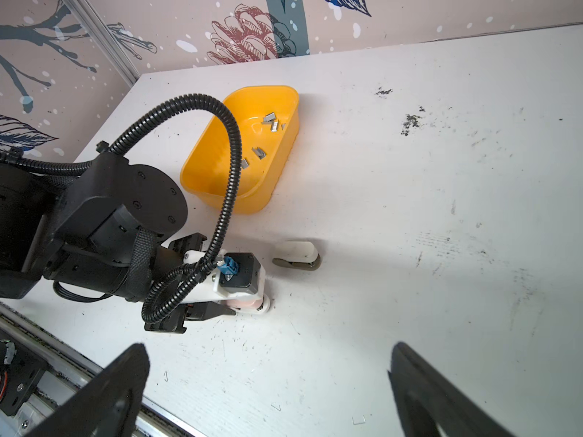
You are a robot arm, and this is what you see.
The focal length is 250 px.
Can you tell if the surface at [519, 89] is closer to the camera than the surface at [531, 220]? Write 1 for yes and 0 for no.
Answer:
0
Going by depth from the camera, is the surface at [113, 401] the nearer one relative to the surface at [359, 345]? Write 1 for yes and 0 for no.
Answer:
1
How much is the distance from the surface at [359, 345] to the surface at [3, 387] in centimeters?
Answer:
Close to 54.5 centimetres.
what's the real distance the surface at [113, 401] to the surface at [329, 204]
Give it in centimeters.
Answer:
About 34.9 centimetres apart.
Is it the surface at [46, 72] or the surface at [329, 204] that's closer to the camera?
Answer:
The surface at [329, 204] is closer to the camera.
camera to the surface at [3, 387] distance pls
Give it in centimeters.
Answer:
34.8 centimetres or so.
